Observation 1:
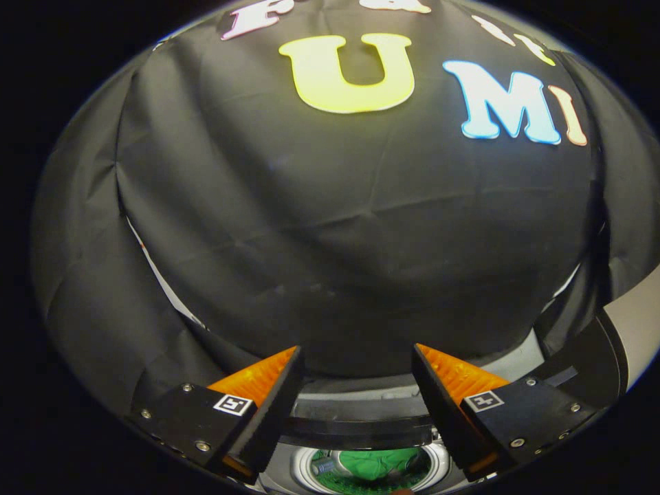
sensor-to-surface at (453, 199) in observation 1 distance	499 mm
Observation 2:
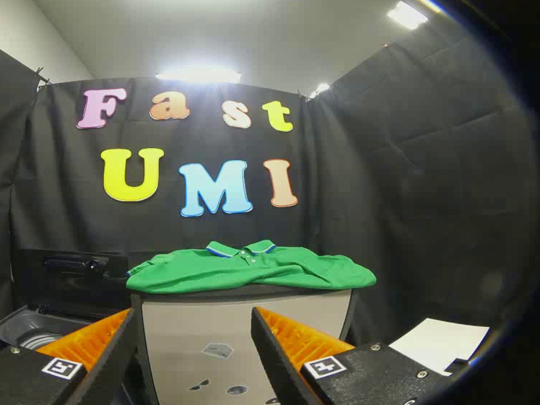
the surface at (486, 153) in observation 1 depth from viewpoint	438 mm
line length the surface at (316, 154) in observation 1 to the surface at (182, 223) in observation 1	353 mm
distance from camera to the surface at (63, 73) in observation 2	1254 mm
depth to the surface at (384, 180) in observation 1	481 mm
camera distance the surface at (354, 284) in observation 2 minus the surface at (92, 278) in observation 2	-71 mm
